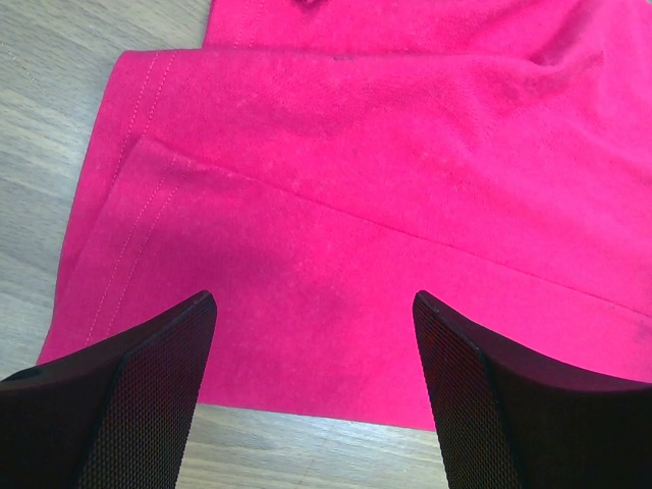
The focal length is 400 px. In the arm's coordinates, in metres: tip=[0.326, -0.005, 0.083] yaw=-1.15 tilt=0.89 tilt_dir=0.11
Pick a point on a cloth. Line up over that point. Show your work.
Cloth: pixel (313, 168)
Where the gripper would land: (272, 280)
Error right in the picture ≈ 0.022 m
Error up in the picture ≈ 0.059 m
Picture right, in the arm's axes = (cos(yaw), sin(yaw)) = (cos(-1.15), sin(-1.15)) = (0.408, -0.913)
Picture up, in the arm's axes = (-sin(yaw), cos(yaw)) = (0.913, 0.408)
Move = error right * picture right + error up * picture up = 0.022 * (0.408, -0.913) + 0.059 * (0.913, 0.408) = (0.063, 0.004) m
Target = tip + move = (0.326, -0.005) + (0.063, 0.004) = (0.389, -0.001) m
Distance to move = sqrt(0.063^2 + 0.004^2) = 0.063 m
Lined up to begin with (within 0.02 m)? 0.063 >= 0.02, so no
